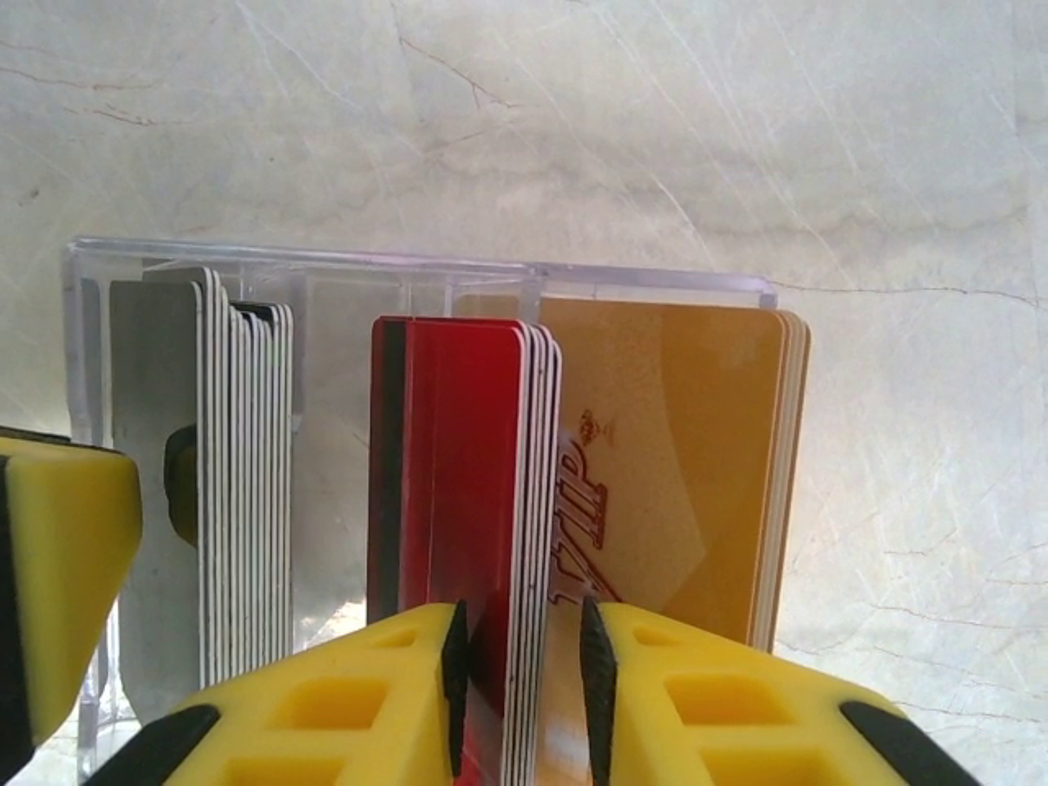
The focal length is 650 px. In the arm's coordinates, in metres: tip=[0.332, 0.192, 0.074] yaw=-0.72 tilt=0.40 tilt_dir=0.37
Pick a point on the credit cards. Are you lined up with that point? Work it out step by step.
Credit cards: at (467, 475)
Going straight down, the gripper lands at: (526, 638)
Error right in the image ≈ -0.008 m
Error up in the image ≈ 0.024 m
Image right, in the arm's axes = (cos(yaw), sin(yaw)) = (cos(-0.72), sin(-0.72)) = (0.752, -0.659)
Image up, in the arm's axes = (-sin(yaw), cos(yaw)) = (0.659, 0.752)
Move = error right × image right + error up × image up = -0.008 × (0.752, -0.659) + 0.024 × (0.659, 0.752) = (0.010, 0.023) m
Goal = tip + move = (0.332, 0.192) + (0.010, 0.023) = (0.342, 0.215) m
Distance to move = √(0.010² + 0.023²) = 0.025 m
Lined up (within 0.02 m)? 0.025 ≥ 0.02, so no
